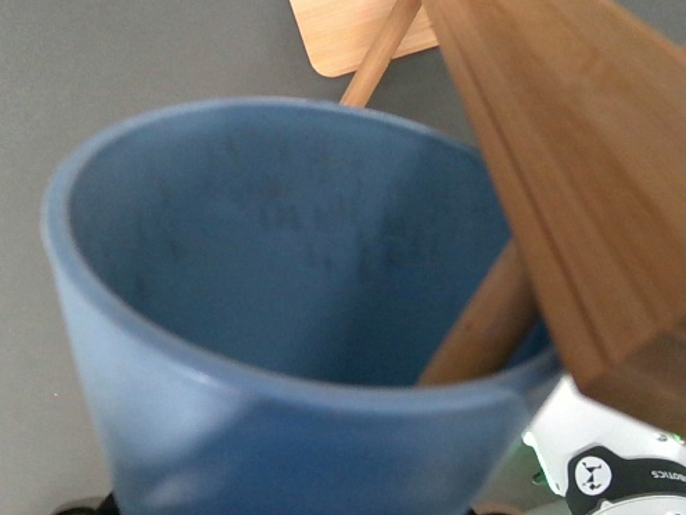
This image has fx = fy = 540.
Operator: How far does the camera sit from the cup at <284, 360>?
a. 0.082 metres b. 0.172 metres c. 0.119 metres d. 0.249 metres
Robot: b
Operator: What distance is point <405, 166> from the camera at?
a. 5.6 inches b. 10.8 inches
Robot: a
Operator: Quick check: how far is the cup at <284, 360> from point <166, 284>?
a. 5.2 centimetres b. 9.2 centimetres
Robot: a
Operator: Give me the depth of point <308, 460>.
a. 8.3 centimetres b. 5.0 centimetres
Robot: a
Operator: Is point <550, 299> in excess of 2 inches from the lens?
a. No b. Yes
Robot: b
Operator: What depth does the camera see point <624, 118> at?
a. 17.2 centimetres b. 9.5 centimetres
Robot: b
